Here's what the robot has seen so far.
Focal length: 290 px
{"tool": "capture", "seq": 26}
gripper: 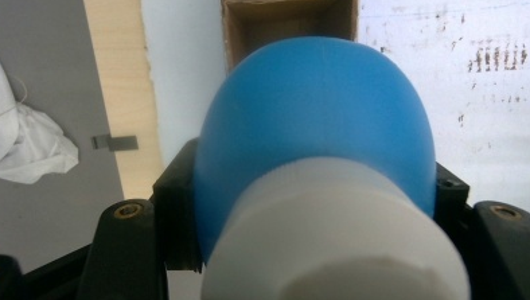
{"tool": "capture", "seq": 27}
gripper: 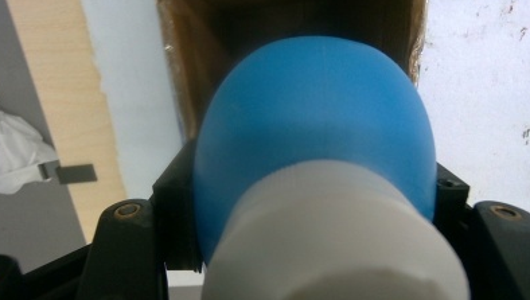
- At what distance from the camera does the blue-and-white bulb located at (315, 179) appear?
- 6.5cm
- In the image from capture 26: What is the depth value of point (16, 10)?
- 100.0cm
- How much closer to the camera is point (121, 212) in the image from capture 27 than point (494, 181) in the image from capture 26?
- 32.8cm
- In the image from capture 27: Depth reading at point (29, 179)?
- 103.8cm
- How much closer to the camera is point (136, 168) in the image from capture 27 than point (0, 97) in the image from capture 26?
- 71.8cm
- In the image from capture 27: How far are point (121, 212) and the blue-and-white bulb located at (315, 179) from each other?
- 5.6cm
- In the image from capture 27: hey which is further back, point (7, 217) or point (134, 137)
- Point (7, 217)
